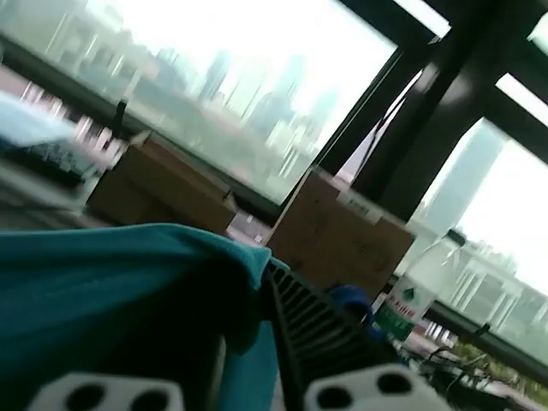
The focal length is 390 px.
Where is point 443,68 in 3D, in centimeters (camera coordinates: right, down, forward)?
(29.0, -25.4, 71.4)

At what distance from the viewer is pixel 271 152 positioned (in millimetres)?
850

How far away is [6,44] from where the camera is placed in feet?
2.465

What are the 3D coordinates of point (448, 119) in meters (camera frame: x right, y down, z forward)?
(0.295, -0.158, 0.707)

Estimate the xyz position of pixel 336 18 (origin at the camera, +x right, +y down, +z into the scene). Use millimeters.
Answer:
(105, -395, 818)

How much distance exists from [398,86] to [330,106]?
5.68 inches

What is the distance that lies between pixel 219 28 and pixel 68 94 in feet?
1.057

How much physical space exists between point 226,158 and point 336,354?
0.783m

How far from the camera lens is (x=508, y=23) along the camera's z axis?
70.4 cm

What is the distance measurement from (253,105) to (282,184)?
182mm

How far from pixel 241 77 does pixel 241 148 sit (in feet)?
0.489

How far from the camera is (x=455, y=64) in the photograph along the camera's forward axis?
2.326ft

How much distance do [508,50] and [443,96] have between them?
0.152 metres

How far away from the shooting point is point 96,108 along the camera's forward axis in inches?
28.58

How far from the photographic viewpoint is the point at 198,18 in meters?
0.802

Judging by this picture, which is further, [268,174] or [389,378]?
[268,174]

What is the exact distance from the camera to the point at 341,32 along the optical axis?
0.823 m

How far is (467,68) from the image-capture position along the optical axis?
2.302ft

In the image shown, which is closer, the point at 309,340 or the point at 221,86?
the point at 309,340

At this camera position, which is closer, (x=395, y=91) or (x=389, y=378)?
(x=389, y=378)

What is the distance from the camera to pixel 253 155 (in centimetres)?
84.8
